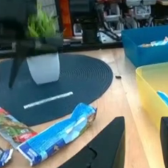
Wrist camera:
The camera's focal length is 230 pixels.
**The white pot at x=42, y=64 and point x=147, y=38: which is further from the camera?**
point x=147, y=38

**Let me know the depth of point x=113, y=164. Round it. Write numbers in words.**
six centimetres

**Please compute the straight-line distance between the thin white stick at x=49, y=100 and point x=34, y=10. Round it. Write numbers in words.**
seventeen centimetres

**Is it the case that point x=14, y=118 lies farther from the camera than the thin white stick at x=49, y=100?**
nope

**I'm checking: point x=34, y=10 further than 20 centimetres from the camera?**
yep

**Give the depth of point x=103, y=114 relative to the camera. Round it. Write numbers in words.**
thirty-nine centimetres

